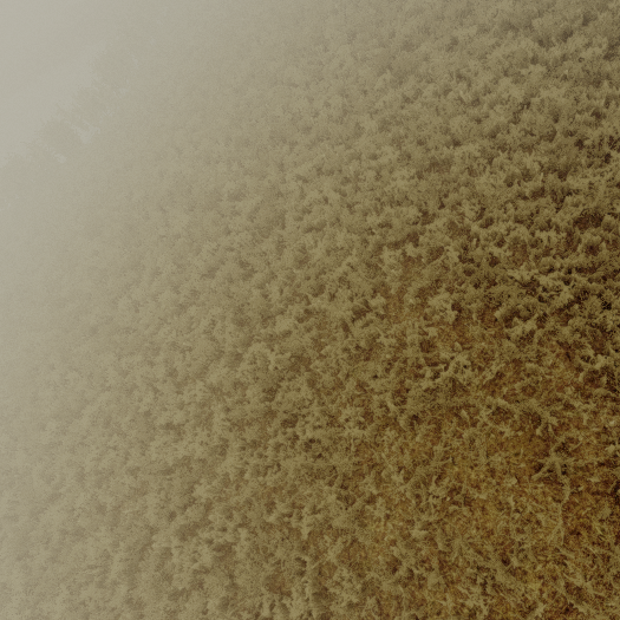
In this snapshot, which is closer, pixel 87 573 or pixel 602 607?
pixel 602 607

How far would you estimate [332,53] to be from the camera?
1399 centimetres

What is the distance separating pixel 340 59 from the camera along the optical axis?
13521 millimetres

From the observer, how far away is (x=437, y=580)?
5580mm

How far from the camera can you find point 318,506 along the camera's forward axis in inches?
264

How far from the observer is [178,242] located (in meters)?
12.8

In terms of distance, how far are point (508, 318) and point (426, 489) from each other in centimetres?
342

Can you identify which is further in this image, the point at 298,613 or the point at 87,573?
the point at 87,573

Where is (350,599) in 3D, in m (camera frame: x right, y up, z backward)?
(0.65, -4.52, -5.90)

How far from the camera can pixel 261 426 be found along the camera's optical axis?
8589mm

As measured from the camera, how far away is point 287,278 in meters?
10.2

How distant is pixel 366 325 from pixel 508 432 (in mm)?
3422

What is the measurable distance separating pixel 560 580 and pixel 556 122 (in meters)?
8.78

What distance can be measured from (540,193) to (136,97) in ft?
73.1

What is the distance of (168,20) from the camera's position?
25.9 m

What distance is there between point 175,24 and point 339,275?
82.2 feet

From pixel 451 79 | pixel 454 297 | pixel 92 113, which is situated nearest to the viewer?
pixel 454 297

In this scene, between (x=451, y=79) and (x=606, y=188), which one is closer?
(x=606, y=188)

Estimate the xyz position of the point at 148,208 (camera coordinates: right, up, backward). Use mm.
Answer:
(-6155, 3895, -14798)

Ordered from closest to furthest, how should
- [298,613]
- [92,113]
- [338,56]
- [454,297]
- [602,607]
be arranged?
1. [602,607]
2. [298,613]
3. [454,297]
4. [338,56]
5. [92,113]

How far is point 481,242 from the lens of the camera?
7.63m
